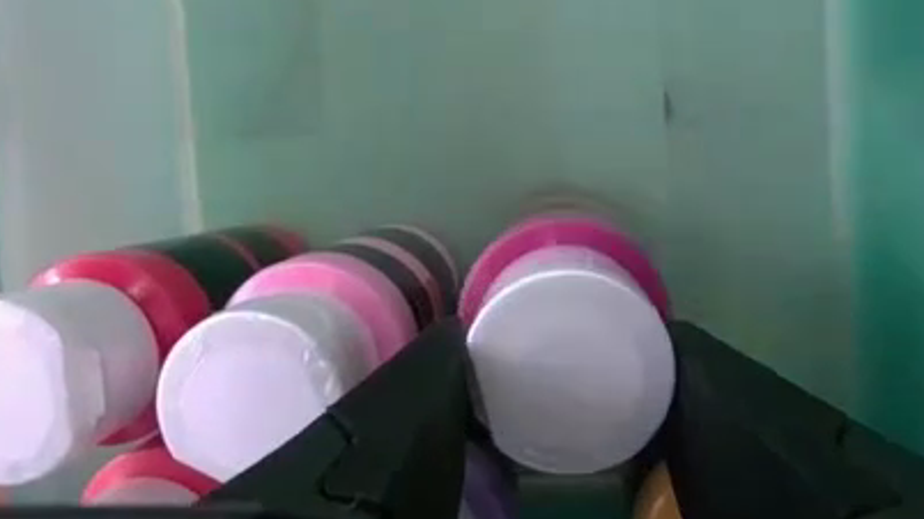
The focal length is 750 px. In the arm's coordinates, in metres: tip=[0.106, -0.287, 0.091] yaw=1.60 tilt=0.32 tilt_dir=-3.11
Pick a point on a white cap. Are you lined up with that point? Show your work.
White cap: at (35, 359)
Spot straight below the gripper: (556, 358)
Offset right in the picture ~ -0.075 m
Offset up in the picture ~ 0.000 m
Picture right, in the arm's axes = (cos(yaw), sin(yaw)) = (cos(1.60), sin(1.60)) = (-0.029, 1.000)
Picture up, in the arm's axes = (-sin(yaw), cos(yaw)) = (-1.000, -0.029)
Move = offset right * picture right + offset up * picture up = -0.075 * (-0.029, 1.000) + 0.000 * (-1.000, -0.029) = (0.002, -0.075) m
Goal = tip + move = (0.106, -0.287) + (0.002, -0.075) = (0.108, -0.362) m
Distance to move = sqrt(0.002**2 + (-0.075)**2) = 0.075 m
Lined up (within 0.02 m)? 0.075 >= 0.02, so no
